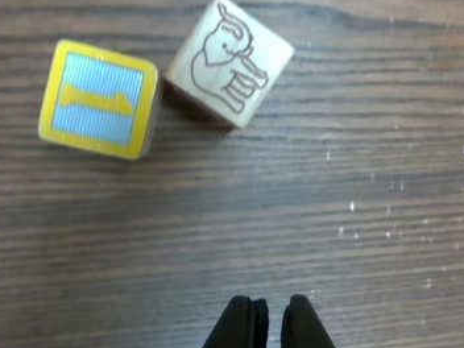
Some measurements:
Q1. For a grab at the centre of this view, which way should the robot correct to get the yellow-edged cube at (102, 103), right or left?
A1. Left

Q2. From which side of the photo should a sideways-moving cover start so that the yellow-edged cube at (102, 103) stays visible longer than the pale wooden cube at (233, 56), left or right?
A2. Right

